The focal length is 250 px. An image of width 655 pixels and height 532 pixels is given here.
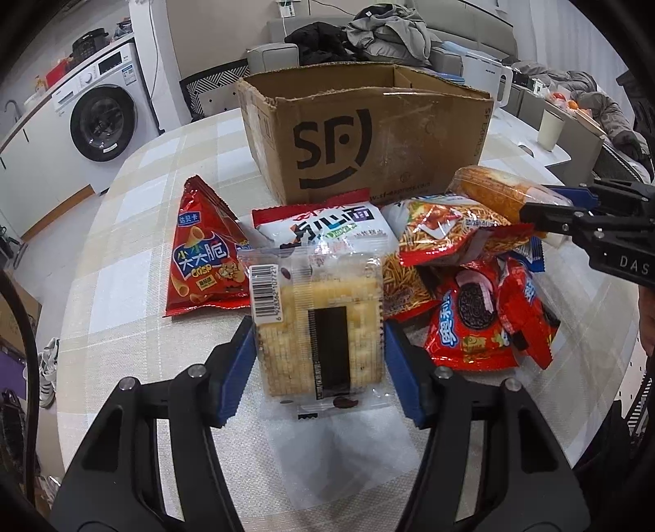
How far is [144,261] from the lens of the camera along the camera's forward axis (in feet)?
0.775

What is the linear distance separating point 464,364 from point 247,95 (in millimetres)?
294

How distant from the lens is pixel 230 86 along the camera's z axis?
1.729 metres

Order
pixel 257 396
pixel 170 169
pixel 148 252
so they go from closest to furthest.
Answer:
1. pixel 257 396
2. pixel 148 252
3. pixel 170 169

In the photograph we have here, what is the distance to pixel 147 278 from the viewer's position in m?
0.221

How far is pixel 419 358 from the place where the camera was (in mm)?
83

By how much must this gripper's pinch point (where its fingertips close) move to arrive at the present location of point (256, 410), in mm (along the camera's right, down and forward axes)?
(-42, 66, 8)

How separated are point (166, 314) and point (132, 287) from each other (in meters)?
0.082

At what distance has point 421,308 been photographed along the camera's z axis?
16.3 cm

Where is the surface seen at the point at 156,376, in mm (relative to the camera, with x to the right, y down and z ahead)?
(-133, 96, 152)

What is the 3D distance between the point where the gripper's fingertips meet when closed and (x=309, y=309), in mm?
20

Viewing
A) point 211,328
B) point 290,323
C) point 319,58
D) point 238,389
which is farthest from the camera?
point 319,58

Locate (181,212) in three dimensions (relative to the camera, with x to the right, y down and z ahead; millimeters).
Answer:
(-98, -32, 154)

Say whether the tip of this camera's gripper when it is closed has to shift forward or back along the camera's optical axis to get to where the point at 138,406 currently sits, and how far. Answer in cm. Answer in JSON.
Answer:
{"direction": "back", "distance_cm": 7.7}

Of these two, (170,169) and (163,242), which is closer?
(163,242)

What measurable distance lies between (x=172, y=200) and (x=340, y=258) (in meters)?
0.299

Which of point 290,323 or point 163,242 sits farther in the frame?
point 163,242

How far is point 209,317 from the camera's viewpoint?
0.190 metres

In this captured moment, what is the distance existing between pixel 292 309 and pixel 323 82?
319 millimetres

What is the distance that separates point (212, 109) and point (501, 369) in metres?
2.508

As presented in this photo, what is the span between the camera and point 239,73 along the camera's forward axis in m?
1.661

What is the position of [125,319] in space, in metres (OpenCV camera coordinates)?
(-0.197, 0.062, 0.188)

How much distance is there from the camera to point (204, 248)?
15.9cm

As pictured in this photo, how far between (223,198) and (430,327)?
10.73 inches

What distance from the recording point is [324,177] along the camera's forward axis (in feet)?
0.646

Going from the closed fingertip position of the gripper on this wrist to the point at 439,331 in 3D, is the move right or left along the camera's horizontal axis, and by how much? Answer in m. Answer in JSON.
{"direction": "right", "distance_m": 0.082}

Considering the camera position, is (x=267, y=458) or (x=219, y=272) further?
(x=219, y=272)
